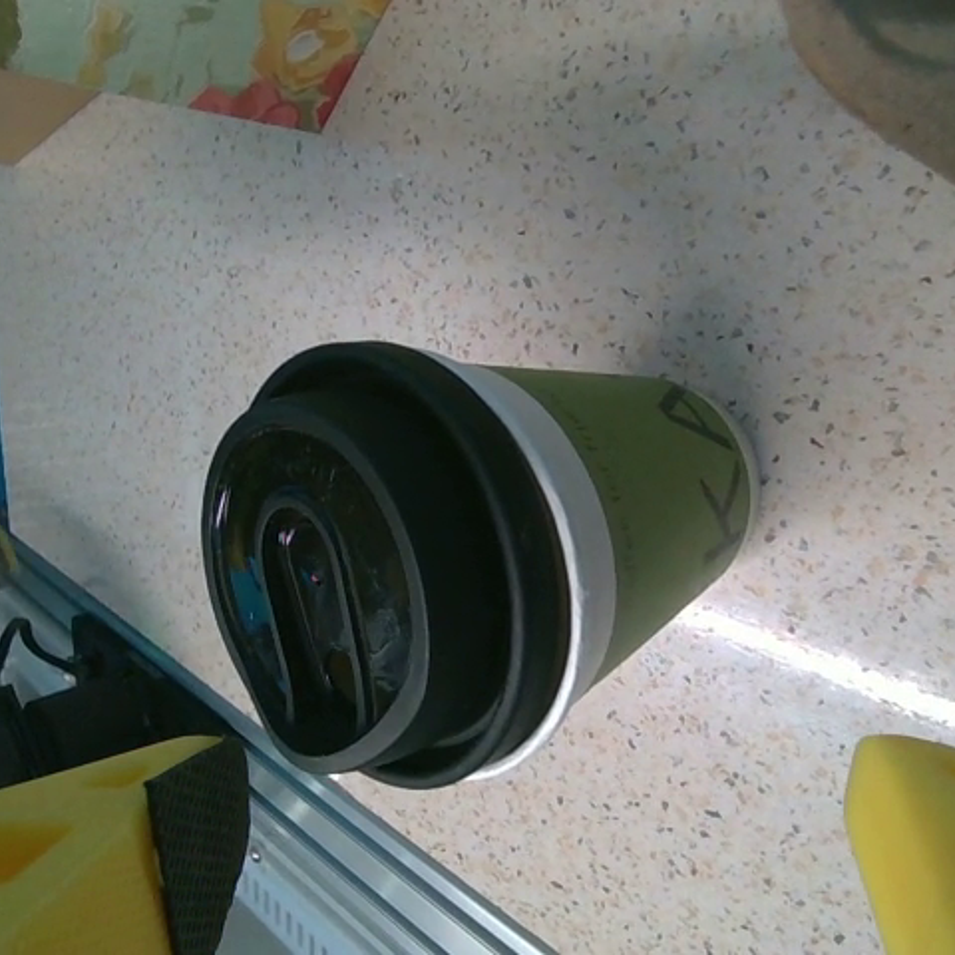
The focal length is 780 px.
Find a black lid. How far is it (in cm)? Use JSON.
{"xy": [369, 476], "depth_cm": 12.6}
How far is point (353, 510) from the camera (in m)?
0.133
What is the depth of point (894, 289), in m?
0.191
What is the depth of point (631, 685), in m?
0.263
